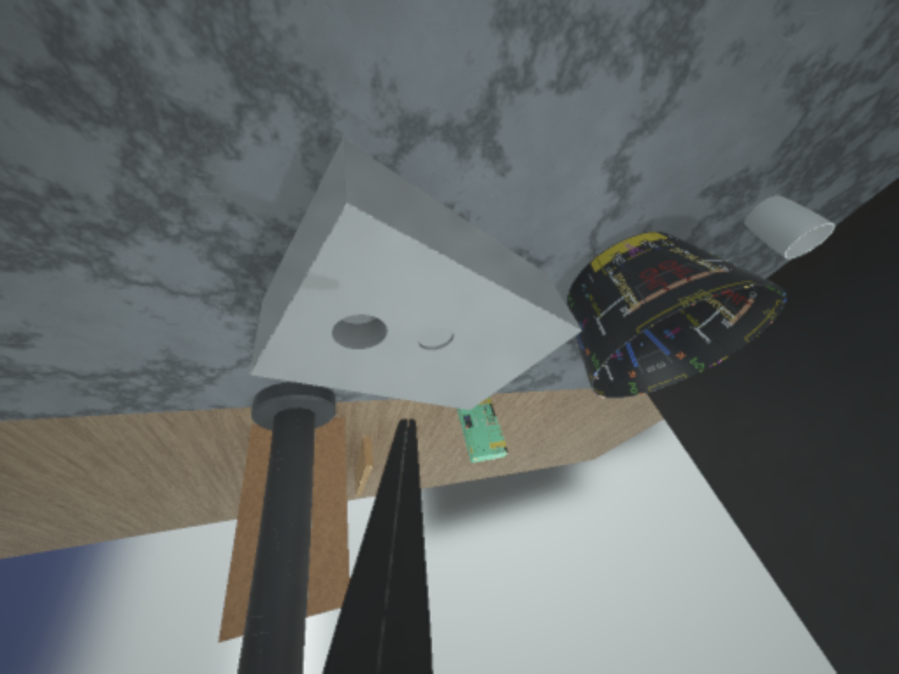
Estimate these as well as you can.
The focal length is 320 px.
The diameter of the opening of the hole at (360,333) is 0.035 meters.
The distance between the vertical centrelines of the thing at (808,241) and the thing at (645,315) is 0.139 meters.
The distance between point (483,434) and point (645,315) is 0.250 meters.
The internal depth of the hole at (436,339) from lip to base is 0.003 meters.
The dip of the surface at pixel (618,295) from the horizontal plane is 78°.
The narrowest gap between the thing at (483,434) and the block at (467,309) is 0.085 meters.
